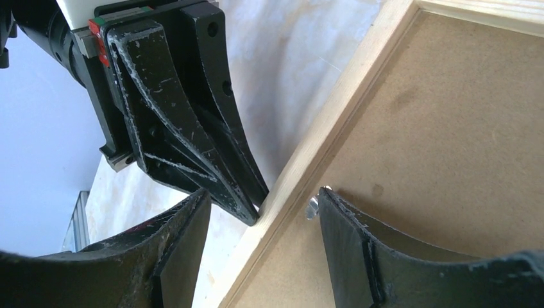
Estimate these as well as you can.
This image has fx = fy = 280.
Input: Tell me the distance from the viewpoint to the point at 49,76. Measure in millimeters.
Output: Roughly 481 mm
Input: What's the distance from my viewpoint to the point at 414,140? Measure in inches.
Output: Roughly 4.9 in
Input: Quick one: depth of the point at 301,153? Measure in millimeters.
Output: Roughly 157 mm
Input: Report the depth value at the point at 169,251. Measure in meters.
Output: Roughly 0.087 m
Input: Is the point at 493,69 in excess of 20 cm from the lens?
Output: No
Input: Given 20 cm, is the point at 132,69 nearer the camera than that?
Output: Yes
